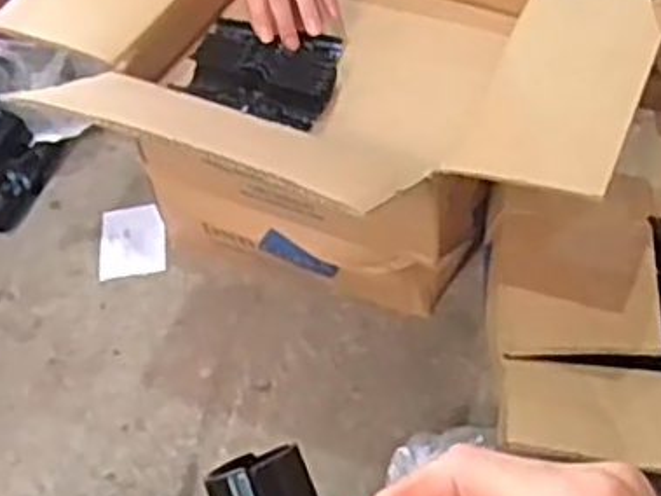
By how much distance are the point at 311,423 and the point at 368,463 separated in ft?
0.272

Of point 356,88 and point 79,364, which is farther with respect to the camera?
point 79,364

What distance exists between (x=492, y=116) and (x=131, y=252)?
451mm

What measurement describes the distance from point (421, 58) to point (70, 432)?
47.3cm

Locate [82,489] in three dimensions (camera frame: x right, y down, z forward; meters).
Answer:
(-0.213, 0.210, 0.943)

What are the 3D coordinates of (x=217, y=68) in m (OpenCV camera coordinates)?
(-0.106, -0.171, 0.966)

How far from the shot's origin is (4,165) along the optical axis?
3.853 feet

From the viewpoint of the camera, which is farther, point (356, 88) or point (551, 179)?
point (356, 88)

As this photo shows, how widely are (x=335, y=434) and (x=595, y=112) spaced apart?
0.376 meters

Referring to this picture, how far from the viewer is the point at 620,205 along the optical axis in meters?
0.905

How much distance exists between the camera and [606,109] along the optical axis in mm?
794

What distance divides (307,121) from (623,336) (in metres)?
0.343

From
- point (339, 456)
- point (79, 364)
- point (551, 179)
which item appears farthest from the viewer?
point (79, 364)

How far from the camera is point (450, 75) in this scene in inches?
35.09

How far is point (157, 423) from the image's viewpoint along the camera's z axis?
97.6cm

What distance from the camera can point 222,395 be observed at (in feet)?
3.228

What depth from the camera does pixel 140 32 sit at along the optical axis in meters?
0.916

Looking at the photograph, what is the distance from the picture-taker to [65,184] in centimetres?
117.9

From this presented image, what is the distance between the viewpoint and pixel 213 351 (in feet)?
3.329

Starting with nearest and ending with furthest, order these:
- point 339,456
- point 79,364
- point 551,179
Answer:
point 551,179, point 339,456, point 79,364

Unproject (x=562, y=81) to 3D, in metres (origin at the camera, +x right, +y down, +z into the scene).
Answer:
(0.199, -0.143, 0.836)

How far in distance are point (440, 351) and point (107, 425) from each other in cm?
31.6

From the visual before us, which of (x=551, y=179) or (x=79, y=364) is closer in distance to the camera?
(x=551, y=179)
